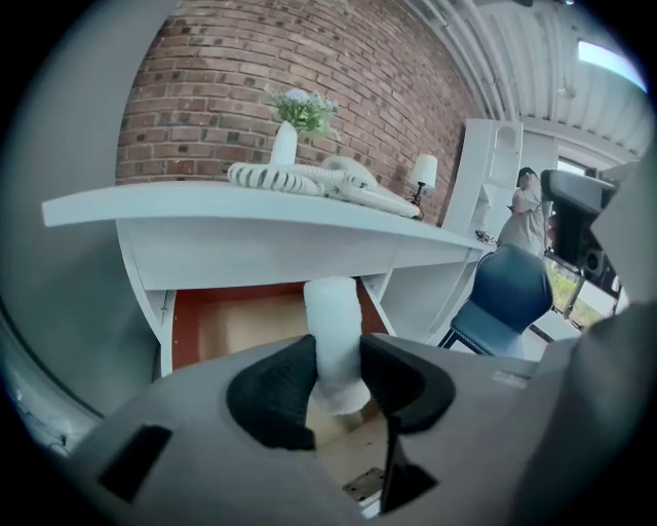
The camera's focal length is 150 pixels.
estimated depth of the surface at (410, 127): 750 millimeters
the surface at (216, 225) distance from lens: 106 millimeters
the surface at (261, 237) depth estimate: 130 millimeters
